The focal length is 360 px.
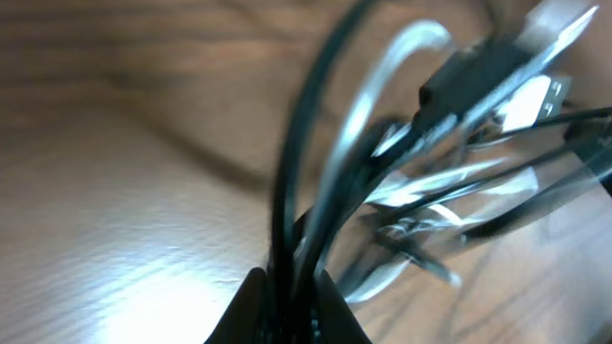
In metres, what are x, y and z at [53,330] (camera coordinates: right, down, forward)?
(-0.110, 0.069, 0.154)

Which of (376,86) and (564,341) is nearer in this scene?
(376,86)

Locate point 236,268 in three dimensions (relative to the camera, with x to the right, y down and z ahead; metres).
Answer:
(-0.037, 0.052, 0.194)

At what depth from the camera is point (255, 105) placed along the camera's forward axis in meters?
0.196

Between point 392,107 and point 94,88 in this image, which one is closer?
point 94,88

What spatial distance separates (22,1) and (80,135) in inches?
2.34

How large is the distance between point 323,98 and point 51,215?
0.494 feet

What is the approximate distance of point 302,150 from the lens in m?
0.210

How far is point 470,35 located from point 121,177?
0.866 ft

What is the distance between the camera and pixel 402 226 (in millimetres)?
245

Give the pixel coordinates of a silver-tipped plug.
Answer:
(555, 16)

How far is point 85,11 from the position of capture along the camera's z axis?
6.09 inches

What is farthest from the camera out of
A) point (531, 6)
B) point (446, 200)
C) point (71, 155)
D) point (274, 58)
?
point (531, 6)

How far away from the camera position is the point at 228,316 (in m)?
0.067

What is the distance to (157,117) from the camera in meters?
0.171

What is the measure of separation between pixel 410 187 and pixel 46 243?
0.655 ft

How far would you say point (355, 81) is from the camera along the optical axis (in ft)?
0.748

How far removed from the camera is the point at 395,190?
23.3cm
